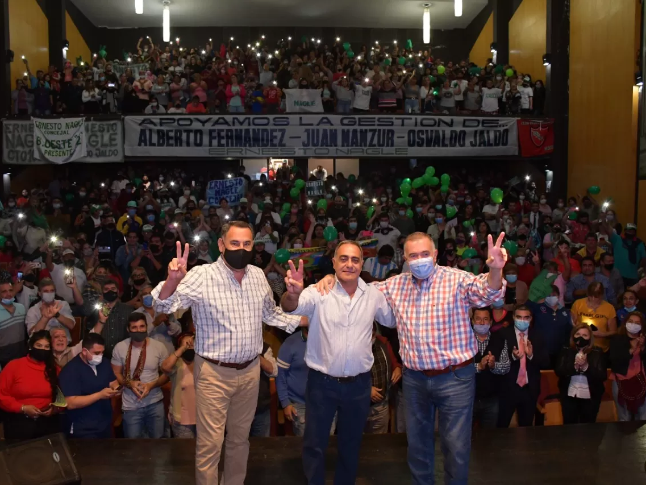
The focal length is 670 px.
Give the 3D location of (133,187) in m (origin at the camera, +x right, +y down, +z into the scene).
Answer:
(-3.81, -1.10, 13.36)

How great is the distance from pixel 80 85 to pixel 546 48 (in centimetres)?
979

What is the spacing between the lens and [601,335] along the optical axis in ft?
20.7

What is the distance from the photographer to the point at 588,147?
13183mm

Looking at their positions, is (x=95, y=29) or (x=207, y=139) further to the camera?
(x=95, y=29)

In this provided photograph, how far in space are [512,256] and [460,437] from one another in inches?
202

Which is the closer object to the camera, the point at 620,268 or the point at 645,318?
the point at 645,318

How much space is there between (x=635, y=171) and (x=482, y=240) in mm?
3713

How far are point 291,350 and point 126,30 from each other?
18.1 m

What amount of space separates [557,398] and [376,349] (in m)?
1.98

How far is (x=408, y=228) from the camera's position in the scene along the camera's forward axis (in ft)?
34.0

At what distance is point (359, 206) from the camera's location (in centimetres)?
1111

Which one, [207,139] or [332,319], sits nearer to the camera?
[332,319]

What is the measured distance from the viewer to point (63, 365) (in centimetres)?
551

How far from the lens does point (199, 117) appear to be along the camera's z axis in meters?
13.0

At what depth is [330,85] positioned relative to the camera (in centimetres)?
1410

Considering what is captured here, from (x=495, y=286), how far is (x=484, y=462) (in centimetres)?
166

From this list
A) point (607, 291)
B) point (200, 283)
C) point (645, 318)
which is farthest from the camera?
point (607, 291)

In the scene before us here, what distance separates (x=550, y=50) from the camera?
14.1 metres

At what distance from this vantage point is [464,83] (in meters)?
14.4

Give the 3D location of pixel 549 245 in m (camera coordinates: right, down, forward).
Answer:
(3.17, 0.04, 9.42)

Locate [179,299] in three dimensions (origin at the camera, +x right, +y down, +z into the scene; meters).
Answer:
(-0.80, 0.32, 3.73)

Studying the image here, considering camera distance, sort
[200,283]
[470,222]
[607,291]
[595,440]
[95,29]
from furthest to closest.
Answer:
[95,29] > [470,222] > [607,291] > [595,440] > [200,283]
